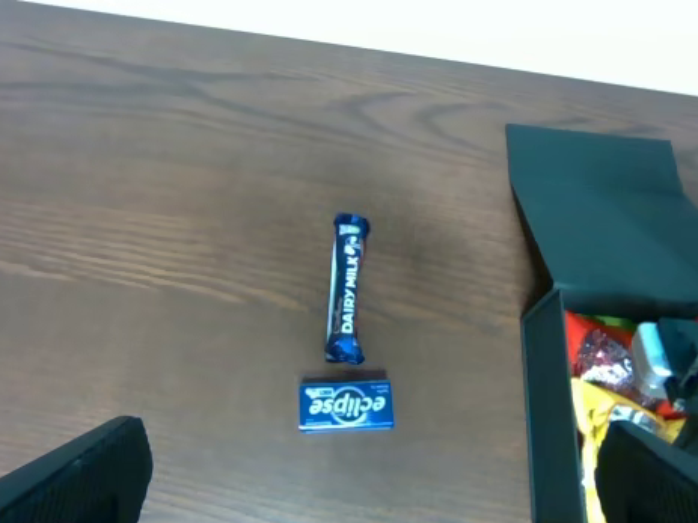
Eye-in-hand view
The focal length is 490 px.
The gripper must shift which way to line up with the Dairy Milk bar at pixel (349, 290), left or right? left
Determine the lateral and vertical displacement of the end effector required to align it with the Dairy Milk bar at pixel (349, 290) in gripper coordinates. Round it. left by 2 cm, down by 13 cm
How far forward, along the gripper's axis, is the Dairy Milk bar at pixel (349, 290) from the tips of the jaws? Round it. roughly 31 cm
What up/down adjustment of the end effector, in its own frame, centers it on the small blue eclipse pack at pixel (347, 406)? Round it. down by 20 cm
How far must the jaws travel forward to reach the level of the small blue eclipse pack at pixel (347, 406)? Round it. roughly 24 cm
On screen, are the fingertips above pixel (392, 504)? yes
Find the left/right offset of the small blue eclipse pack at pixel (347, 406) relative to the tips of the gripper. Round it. left by 2 cm
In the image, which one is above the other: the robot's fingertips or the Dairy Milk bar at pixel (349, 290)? the Dairy Milk bar at pixel (349, 290)
